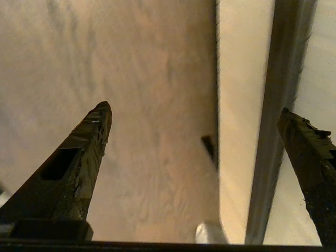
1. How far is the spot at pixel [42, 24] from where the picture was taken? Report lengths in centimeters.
33.8 centimeters
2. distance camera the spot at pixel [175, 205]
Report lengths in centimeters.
63.8 centimeters
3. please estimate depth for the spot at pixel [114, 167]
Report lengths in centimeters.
51.6 centimeters
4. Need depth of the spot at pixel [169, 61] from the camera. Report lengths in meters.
0.411 meters
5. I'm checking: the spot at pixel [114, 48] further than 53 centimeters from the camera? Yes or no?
no
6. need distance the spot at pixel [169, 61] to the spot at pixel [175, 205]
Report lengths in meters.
0.412 meters
